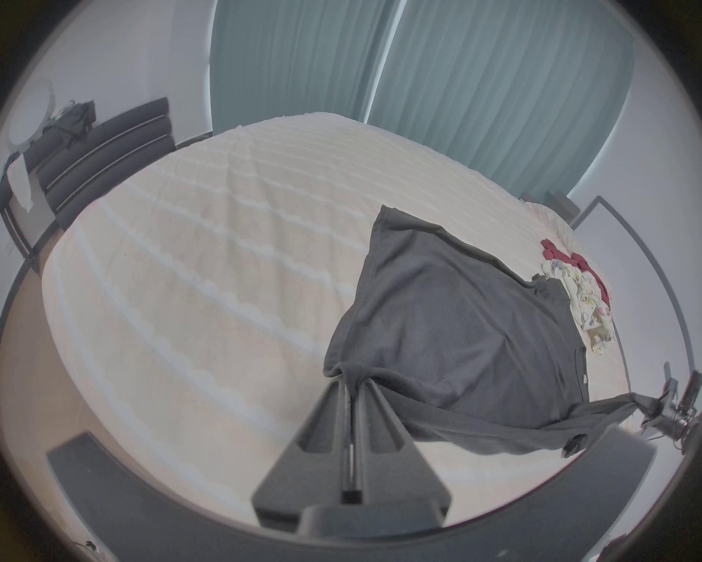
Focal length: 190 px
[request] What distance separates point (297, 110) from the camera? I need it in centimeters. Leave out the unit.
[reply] 119
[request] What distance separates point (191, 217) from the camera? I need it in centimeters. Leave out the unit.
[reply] 22
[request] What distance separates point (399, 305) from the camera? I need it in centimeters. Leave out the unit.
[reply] 20
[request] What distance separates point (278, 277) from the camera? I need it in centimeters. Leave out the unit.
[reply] 20
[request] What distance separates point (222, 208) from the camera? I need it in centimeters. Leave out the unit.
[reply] 24
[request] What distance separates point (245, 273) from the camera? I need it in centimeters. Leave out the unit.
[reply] 20
